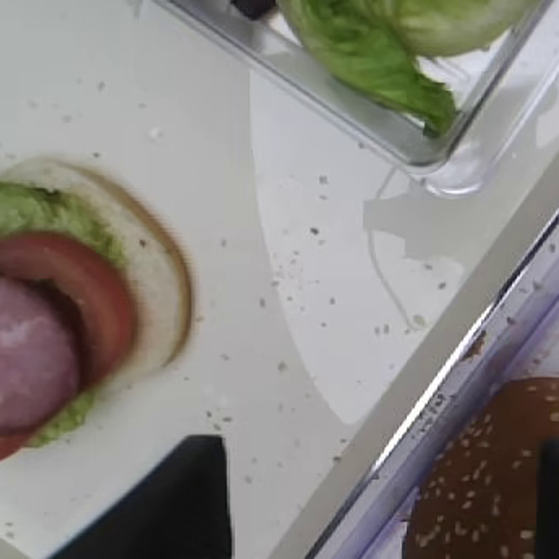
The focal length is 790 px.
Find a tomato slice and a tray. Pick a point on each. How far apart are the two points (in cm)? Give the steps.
Tomato slice: pixel (41, 256), depth: about 25.3 cm
Tray: pixel (501, 81), depth: about 20.2 cm
Difference across the image: about 14.6 cm
Depth difference = 25.3 - 20.2 = 5.1 cm
Distance = sqrt(difference across the image^2 + depth difference^2) = sqrt(14.6^2 + 5.1^2) = 15.5 cm
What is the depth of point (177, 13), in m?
0.257
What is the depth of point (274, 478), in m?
0.292
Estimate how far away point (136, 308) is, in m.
0.269
